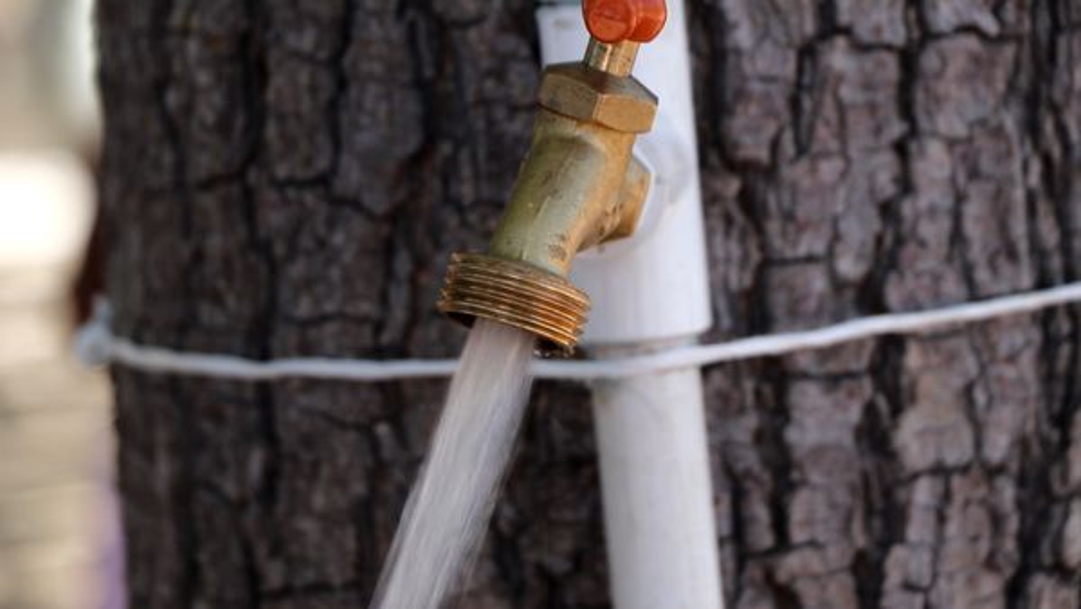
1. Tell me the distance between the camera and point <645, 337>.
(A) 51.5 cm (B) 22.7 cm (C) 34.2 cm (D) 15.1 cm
A
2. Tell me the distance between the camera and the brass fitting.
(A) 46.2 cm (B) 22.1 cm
A
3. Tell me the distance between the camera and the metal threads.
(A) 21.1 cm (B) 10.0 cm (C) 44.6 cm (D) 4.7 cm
C
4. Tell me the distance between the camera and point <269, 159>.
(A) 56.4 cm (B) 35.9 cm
A
